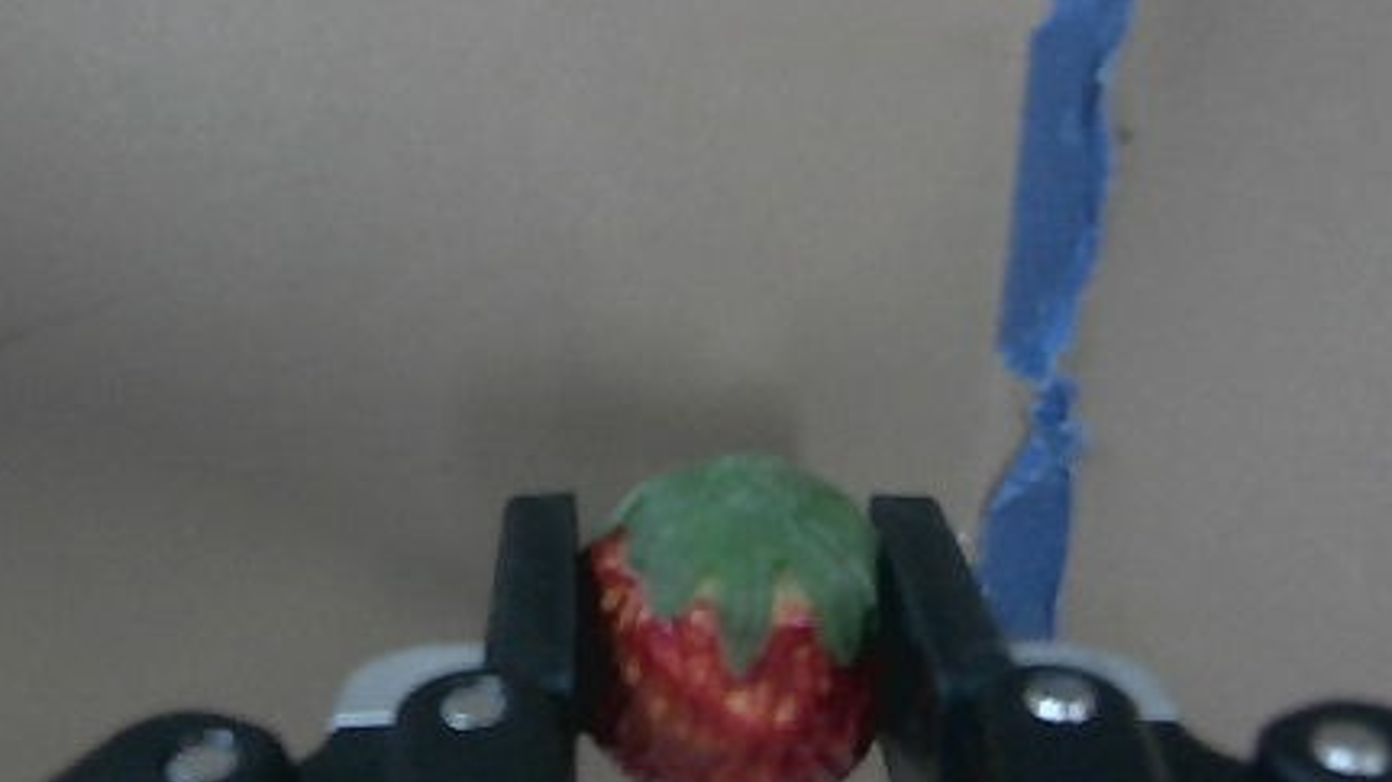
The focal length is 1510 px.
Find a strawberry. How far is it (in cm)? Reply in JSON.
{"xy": [731, 573], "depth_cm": 13.5}
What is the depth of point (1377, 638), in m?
0.165
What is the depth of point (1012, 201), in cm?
15.4
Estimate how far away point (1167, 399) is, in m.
0.159
